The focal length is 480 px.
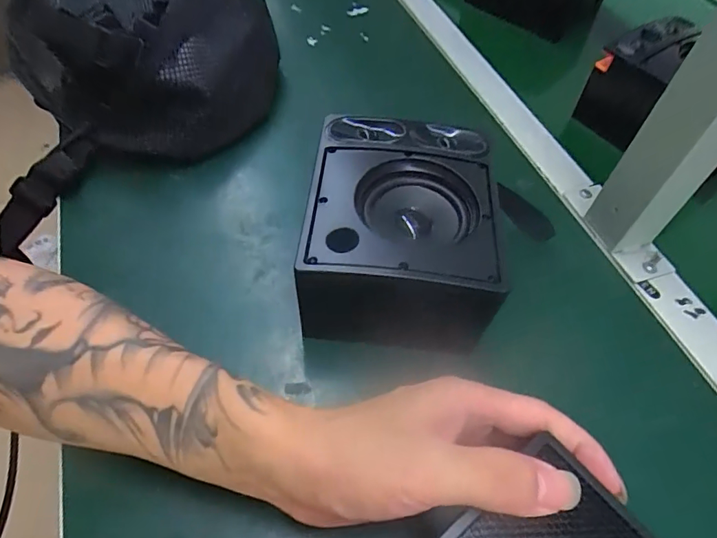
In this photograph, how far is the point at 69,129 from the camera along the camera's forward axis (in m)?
0.389

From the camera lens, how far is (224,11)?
47.1cm

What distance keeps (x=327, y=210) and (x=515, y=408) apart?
6.00 inches

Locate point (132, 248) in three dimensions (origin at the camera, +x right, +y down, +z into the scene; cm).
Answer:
(-18.4, -1.7, 39.1)

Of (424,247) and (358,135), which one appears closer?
(424,247)

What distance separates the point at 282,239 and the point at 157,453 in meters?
0.177

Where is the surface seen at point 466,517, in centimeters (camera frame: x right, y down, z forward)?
(4.3, 10.0, 19.3)

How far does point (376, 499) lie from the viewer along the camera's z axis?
19.5 centimetres

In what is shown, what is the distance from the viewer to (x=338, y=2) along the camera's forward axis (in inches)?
26.02

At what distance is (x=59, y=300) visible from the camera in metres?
0.255

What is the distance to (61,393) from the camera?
9.47 inches

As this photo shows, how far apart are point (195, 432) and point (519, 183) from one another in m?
0.343

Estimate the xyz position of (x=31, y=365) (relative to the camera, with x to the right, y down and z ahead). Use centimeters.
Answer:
(-16.3, 4.8, 24.1)

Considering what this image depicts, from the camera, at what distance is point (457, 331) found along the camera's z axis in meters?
0.303

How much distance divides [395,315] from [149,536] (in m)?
0.178

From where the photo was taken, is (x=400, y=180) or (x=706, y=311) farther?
(x=706, y=311)

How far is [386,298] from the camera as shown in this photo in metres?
0.281

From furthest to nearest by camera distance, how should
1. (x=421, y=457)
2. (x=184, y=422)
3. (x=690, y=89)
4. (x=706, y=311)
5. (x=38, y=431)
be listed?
(x=706, y=311) → (x=690, y=89) → (x=38, y=431) → (x=184, y=422) → (x=421, y=457)

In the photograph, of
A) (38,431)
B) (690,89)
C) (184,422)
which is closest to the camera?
(184,422)

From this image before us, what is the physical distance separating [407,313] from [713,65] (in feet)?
0.745

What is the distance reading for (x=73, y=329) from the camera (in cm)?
24.8

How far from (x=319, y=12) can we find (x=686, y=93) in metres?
0.539

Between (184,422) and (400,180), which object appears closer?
(184,422)
